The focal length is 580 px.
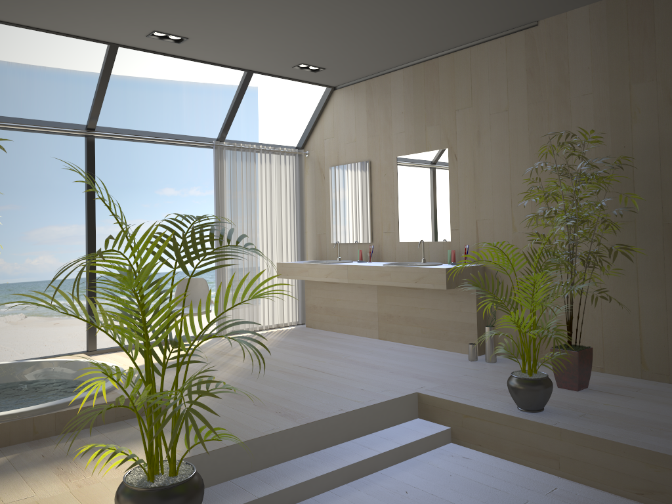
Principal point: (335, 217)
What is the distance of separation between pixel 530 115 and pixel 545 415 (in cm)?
245

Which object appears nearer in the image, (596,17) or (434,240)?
(596,17)

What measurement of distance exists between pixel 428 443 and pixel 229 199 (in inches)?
142

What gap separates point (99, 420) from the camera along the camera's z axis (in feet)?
10.9

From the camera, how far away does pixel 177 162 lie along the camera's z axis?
16.2m

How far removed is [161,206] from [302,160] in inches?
395

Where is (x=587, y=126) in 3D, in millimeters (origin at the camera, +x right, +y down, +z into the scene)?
(1900, -686, 4385)

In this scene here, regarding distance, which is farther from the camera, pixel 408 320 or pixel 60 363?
pixel 408 320

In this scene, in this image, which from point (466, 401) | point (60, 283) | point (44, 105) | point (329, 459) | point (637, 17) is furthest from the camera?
point (44, 105)

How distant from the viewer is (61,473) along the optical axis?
8.68 ft

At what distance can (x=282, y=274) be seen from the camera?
6476 millimetres

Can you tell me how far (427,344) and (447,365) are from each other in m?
0.74

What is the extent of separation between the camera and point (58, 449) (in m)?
2.95

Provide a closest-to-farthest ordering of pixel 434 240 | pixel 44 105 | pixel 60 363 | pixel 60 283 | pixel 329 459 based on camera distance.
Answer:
pixel 60 283 < pixel 329 459 < pixel 60 363 < pixel 434 240 < pixel 44 105

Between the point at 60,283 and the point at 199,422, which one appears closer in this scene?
the point at 60,283

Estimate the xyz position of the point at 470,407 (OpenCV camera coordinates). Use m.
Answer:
(0.82, 1.17, 3.55)

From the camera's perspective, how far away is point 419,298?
5474 mm

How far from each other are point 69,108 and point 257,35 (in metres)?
11.9

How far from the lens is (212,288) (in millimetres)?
16433

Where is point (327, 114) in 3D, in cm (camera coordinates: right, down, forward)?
(-10, -119, 673)

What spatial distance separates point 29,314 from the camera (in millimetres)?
14284

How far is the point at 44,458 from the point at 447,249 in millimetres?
3653

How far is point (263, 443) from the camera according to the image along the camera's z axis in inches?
121
